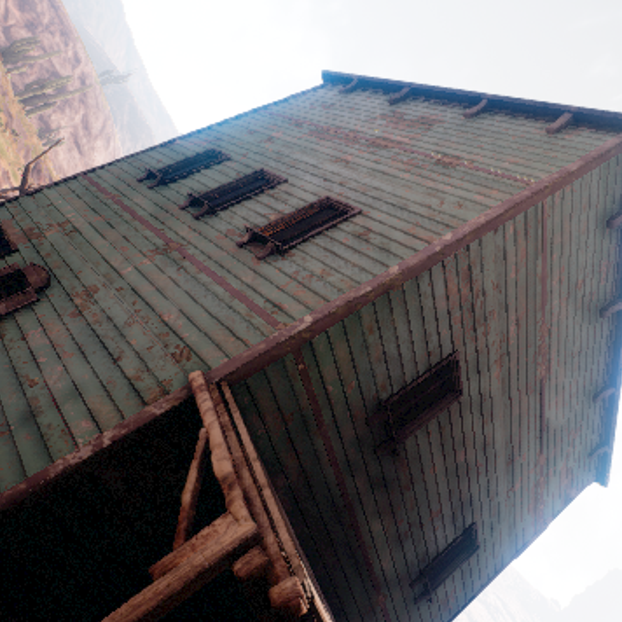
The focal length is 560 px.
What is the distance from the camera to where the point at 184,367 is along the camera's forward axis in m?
5.76

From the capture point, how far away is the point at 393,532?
26.8 feet

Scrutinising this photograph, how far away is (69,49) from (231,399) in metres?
69.2

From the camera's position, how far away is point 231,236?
26.1 feet

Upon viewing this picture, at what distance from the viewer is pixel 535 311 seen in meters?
8.07

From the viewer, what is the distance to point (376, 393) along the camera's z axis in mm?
6786

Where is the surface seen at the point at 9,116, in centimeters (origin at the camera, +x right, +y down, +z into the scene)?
(-1688, -1111, 3533)

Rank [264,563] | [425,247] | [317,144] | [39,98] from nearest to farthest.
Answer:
[264,563] < [425,247] < [317,144] < [39,98]

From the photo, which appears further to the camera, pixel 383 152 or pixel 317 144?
pixel 317 144

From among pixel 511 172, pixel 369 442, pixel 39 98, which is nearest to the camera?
pixel 369 442

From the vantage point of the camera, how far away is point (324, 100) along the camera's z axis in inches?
499

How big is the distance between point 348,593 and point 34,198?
895 cm

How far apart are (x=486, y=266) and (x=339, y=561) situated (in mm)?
4518

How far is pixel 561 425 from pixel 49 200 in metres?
10.3

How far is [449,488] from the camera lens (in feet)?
28.1

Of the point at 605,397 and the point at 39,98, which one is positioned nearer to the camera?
the point at 605,397

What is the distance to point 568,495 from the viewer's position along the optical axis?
456 inches

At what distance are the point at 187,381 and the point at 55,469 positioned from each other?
1.28m

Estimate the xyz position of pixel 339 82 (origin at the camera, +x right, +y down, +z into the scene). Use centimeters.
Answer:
(78, -544, 1358)

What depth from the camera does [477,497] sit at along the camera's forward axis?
9248 mm

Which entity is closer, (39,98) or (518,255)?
(518,255)

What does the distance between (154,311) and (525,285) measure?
4927 millimetres

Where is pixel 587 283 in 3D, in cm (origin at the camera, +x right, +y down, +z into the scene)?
(455, -45, 861)
